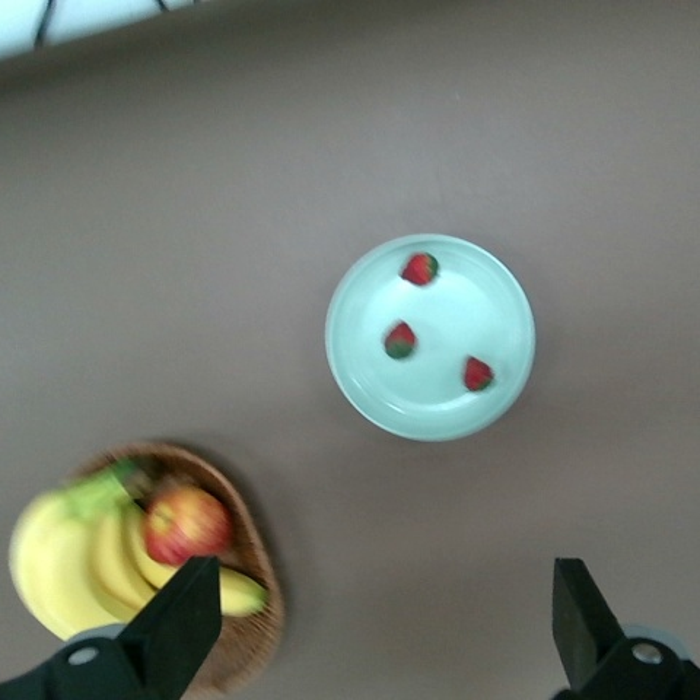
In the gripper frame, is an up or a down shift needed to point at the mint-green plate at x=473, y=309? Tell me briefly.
Shift up.
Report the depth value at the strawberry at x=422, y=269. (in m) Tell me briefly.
Estimated at 0.546 m.
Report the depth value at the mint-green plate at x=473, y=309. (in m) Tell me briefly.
Estimated at 0.559 m.
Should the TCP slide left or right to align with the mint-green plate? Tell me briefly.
Easy: right.
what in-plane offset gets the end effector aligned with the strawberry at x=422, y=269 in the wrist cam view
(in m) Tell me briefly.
Shift it 0.007 m right and 0.112 m up.
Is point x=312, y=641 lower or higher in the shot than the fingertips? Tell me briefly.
In the shot, point x=312, y=641 appears lower than the fingertips.
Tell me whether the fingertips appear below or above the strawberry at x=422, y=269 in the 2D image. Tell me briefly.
In the 2D image, the fingertips are below the strawberry at x=422, y=269.
